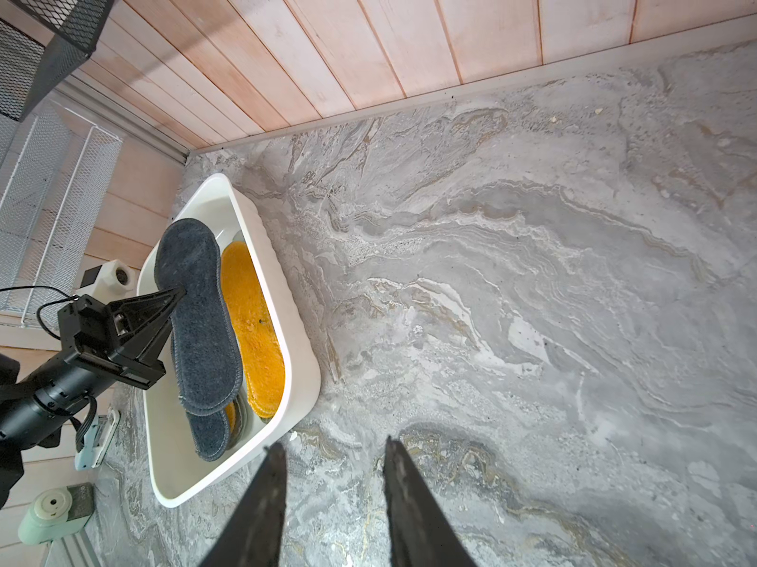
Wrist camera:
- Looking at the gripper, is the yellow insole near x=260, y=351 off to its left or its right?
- Left.
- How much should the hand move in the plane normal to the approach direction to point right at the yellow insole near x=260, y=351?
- 3.7 inches to the left; 5.8 inches down.
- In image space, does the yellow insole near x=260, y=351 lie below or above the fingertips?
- Above.
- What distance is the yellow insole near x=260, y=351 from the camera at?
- 14.5 inches.
